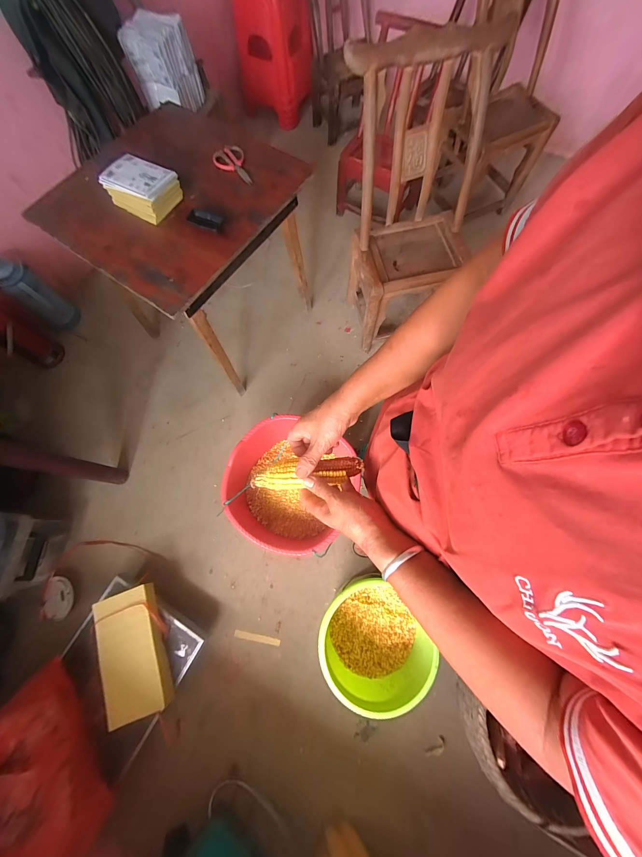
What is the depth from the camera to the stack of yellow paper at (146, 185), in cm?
87.3
